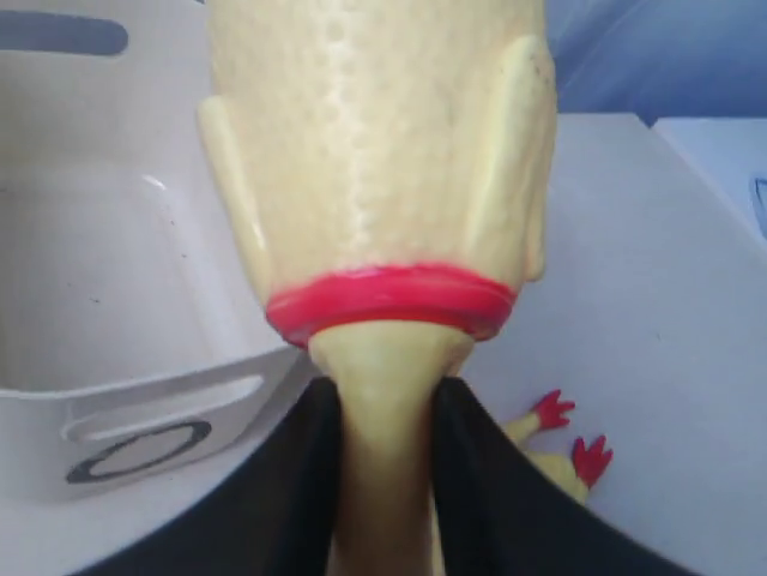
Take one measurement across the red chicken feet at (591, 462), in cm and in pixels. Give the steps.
True span ≈ 3.0 cm
Edges: (591, 445), (593, 485)
Span in the image = √((593 − 591)² + (485 − 445)²) = 40 px
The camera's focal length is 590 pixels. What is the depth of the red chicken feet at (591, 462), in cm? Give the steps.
Depth = focal length × true span / span in the image = 590 × 3.0 / 40 = 44.2 cm
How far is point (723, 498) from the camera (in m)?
0.490
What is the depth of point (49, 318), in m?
0.353
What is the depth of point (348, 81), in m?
0.094
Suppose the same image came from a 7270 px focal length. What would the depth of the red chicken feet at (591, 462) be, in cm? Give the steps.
Depth = focal length × true span / span in the image = 7270 × 3.0 / 40 = 545.2 cm
